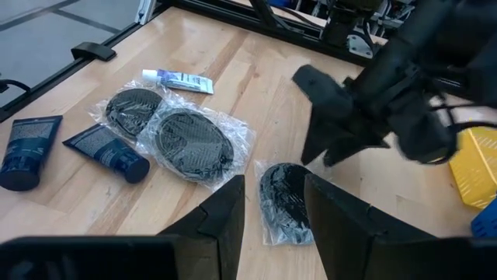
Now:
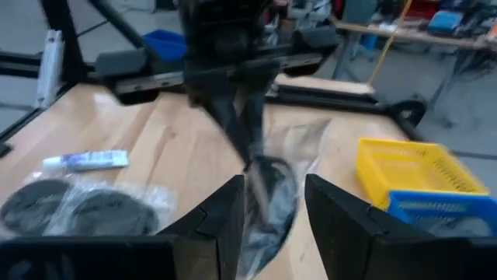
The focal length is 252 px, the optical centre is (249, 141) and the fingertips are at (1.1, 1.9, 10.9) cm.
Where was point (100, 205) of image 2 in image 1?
[187, 123]
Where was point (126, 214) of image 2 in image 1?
[208, 137]
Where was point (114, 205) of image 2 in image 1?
[199, 127]
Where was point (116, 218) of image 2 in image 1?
[199, 138]
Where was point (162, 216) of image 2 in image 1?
[239, 149]
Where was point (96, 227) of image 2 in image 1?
[181, 141]
